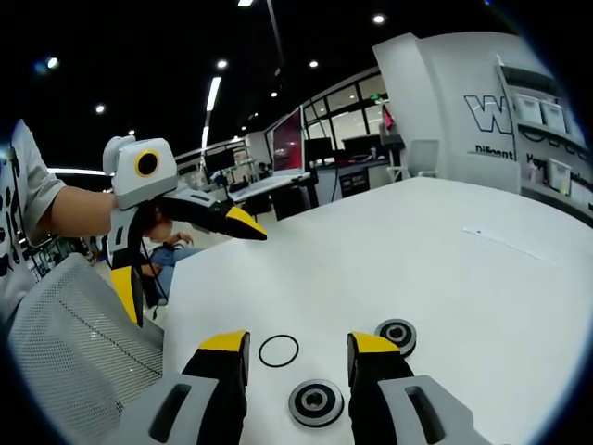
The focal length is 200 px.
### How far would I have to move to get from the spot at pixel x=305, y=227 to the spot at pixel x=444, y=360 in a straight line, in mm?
Around 421 mm.

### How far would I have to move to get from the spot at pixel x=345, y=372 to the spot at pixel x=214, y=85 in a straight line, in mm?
Around 3371 mm.

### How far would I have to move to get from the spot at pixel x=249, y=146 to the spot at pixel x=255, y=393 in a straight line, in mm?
Around 5395 mm.

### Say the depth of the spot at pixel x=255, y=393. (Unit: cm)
Around 13.6 cm.

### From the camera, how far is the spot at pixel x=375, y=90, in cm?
Around 254.0 cm.

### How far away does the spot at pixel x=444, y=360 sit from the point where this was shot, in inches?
Around 4.6 in.

